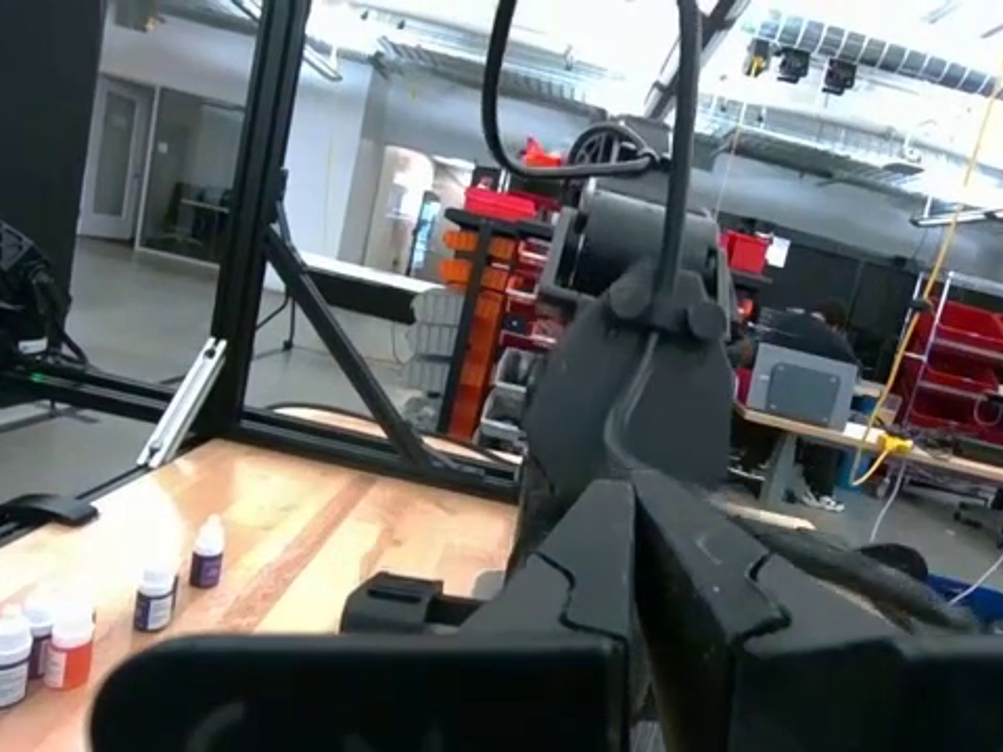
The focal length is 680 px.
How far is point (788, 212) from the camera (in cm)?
473.0
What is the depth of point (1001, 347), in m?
3.518
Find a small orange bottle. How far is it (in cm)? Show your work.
Pixel: (74, 627)
Edge pixels: (65, 688), (76, 611)
Span in pixels = √((76 - 65)² + (688 - 611)²) = 78 px
Actual span ≈ 3.9 cm
Distance = focal length × actual span / span in pixels = 680 × 3.9 / 78 = 34.0 cm
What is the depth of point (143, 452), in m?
0.626
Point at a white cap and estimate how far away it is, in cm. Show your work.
Pixel: (9, 629)
Edge pixels: (7, 606), (7, 663)
Span in pixels = 663 - 606 = 57 px
Actual span ≈ 2.6 cm
Distance = focal length × actual span / span in pixels = 680 × 2.6 / 57 = 31.0 cm
